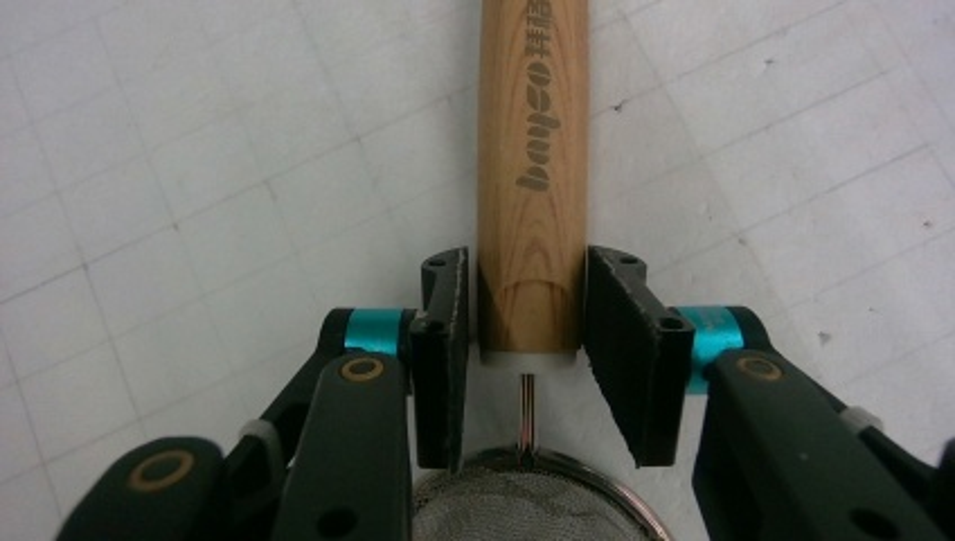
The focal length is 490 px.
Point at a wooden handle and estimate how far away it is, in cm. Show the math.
Pixel: (534, 77)
Edge pixels: (480, 181), (584, 181)
Apparent size = 584 - 480 = 104 px
True size: about 1.9 cm
Depth = focal length * true size / apparent size = 490 * 1.9 / 104 = 9.0 cm
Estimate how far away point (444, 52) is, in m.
0.116
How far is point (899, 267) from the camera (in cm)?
10.5
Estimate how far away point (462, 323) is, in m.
0.079
